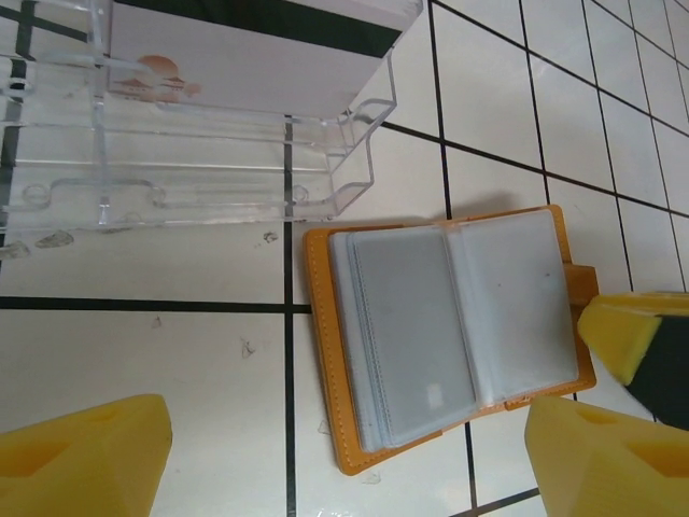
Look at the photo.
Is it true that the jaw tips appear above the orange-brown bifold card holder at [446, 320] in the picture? no
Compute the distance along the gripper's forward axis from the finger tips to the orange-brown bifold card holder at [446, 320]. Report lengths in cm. ~10.6cm
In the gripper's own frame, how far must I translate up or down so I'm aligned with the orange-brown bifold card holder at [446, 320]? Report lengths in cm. down: 4.7cm
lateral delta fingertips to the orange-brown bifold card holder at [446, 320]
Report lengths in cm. right: 4.9cm
